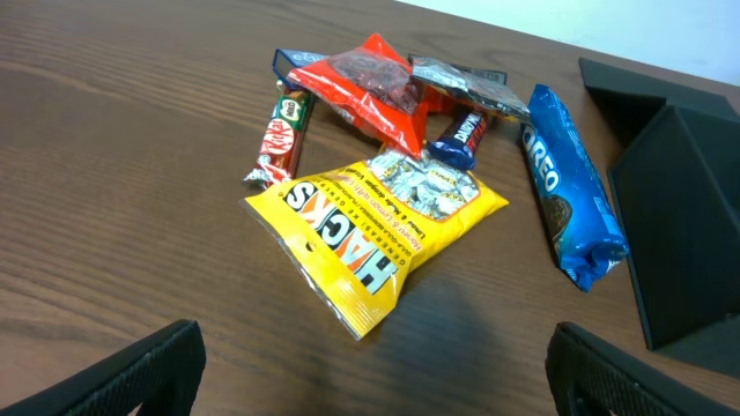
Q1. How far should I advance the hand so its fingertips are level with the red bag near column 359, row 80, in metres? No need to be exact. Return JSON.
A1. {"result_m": 0.23}

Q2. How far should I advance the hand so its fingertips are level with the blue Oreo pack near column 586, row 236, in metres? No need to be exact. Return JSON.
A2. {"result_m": 0.14}

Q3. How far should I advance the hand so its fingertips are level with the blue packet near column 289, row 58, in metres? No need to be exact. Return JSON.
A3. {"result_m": 0.27}

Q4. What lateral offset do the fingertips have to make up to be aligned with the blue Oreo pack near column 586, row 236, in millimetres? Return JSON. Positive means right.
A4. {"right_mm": 143}

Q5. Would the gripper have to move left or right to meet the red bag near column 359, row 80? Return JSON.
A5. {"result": "left"}

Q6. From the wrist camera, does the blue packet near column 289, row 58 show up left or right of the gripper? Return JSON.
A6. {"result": "left"}

